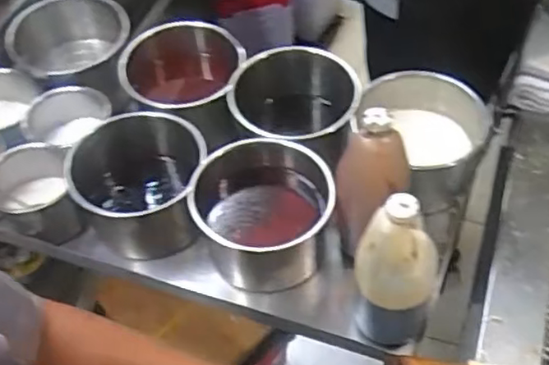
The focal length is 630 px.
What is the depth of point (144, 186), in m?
0.787
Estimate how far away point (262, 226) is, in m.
0.758
